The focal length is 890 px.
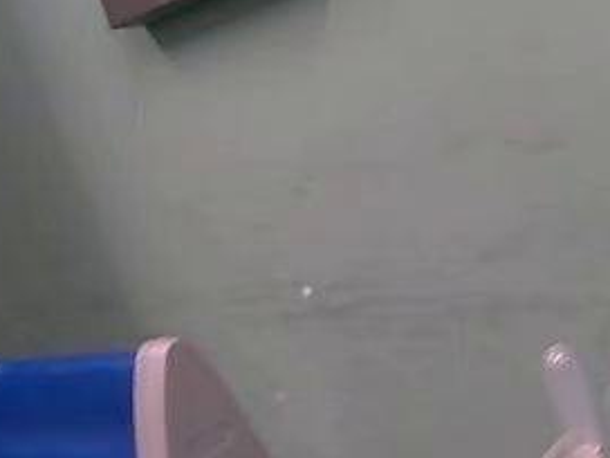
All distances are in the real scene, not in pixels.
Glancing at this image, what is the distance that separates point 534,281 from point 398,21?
242mm

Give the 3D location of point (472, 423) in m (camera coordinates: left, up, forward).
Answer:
(-0.153, -0.178, 0.790)

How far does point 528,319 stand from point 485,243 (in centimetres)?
7.4

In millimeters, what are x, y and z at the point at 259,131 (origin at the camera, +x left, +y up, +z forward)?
(40, 91, 865)

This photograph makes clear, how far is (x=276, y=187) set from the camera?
0.869 meters

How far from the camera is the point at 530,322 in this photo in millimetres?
725

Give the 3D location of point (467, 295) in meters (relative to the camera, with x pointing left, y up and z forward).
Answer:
(-0.142, -0.058, 0.760)

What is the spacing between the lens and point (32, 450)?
0.486 m

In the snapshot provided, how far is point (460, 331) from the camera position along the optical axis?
2.534 ft

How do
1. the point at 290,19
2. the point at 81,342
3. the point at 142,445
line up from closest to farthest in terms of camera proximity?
1. the point at 142,445
2. the point at 290,19
3. the point at 81,342

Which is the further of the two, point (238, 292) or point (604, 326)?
point (238, 292)

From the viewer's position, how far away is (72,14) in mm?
991

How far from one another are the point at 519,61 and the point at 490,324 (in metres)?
0.225

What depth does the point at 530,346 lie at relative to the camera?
0.731m

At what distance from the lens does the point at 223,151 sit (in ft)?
2.965

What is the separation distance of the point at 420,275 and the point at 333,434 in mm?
225

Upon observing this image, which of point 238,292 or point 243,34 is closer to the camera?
point 243,34

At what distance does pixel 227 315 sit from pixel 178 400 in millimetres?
552

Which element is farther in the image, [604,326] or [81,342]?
[81,342]

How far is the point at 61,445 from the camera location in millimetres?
467

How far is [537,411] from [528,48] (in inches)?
12.13

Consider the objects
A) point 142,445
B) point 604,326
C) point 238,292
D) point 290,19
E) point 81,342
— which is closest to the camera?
point 142,445

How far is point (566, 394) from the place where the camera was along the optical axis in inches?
13.99
